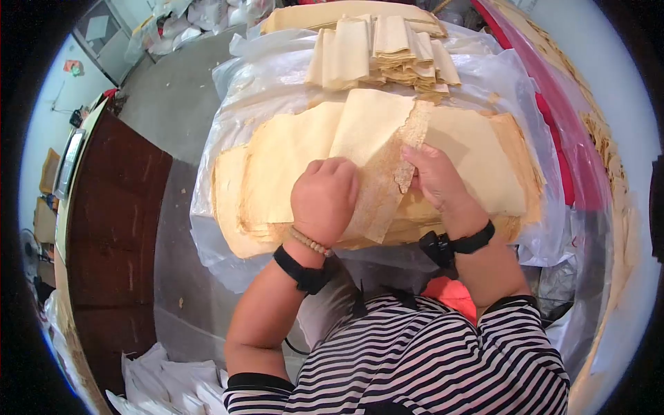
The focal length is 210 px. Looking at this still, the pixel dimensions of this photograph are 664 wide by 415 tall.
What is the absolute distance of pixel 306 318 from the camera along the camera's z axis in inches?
17.84

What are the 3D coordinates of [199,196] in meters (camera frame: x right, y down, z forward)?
(-0.381, -0.036, 0.464)

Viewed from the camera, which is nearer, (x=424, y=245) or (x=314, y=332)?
(x=424, y=245)

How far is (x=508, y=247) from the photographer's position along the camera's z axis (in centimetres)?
28.0

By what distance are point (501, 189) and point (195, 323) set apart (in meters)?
1.54

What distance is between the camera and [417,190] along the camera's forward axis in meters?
0.37

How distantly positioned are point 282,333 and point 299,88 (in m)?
0.58

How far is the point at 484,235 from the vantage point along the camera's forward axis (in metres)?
0.28

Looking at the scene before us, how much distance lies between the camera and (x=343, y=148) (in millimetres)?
375

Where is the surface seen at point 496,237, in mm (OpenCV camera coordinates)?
(245, 45, 278)

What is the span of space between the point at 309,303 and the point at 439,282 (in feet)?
1.19

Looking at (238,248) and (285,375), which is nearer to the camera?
(285,375)

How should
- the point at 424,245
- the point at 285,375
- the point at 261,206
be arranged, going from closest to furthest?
the point at 285,375
the point at 424,245
the point at 261,206

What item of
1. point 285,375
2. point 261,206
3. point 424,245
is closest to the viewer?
point 285,375

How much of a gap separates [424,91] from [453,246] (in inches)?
18.09

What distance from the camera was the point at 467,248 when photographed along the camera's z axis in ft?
0.96

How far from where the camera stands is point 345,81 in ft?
1.58

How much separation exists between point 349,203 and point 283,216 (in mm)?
147

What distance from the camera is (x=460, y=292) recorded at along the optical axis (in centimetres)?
46.9

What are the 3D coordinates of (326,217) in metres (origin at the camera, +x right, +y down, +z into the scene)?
(-0.025, 0.010, 0.287)

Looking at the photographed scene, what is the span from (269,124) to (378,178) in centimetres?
29.7

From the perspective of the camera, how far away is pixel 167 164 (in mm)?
1156

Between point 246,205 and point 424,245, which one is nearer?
point 424,245
